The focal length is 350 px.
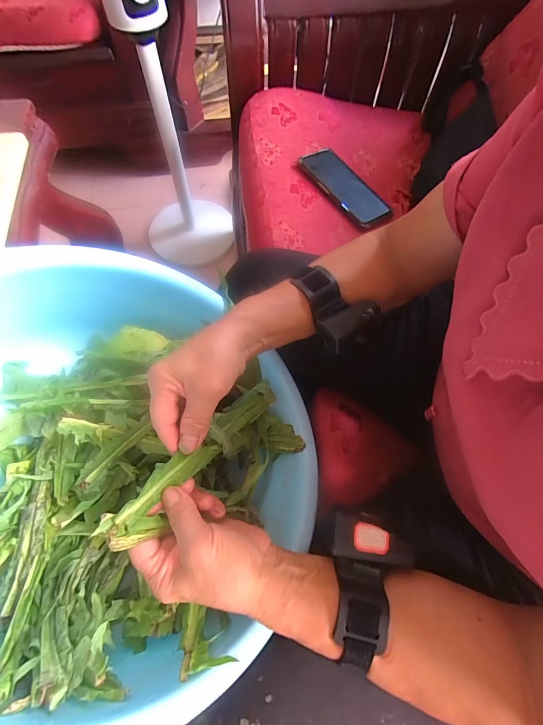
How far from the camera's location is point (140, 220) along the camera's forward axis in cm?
126.9

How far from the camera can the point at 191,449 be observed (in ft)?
0.937

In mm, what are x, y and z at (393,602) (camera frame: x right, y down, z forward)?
(88, 174, 252)

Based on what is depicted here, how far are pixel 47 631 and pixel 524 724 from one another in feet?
1.033

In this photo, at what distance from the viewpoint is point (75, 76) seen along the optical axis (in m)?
0.950

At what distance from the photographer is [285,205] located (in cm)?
54.6

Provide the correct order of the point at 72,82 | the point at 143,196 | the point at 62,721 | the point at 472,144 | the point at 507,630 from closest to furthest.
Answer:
the point at 62,721
the point at 507,630
the point at 472,144
the point at 72,82
the point at 143,196

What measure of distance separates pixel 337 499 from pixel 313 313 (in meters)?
0.205

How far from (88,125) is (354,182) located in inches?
37.83

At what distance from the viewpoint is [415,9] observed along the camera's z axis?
2.117ft

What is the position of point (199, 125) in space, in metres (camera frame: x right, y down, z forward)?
(-0.242, -0.794, 1.168)

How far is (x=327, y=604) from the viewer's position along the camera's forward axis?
25.0 cm

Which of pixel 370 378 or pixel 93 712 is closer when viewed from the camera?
pixel 93 712

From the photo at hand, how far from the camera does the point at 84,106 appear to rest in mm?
1019

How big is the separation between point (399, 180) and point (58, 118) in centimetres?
103.7

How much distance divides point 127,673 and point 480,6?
3.658 feet

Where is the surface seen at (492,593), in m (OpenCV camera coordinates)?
(0.181, 0.188, 0.284)

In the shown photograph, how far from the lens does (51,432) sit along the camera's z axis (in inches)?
13.33

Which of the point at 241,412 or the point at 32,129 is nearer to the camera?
the point at 241,412

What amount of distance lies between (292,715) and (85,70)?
1362 millimetres

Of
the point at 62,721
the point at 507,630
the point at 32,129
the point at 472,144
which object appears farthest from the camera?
the point at 472,144

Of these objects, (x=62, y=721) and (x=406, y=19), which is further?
(x=406, y=19)

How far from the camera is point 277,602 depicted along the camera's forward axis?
24.5cm
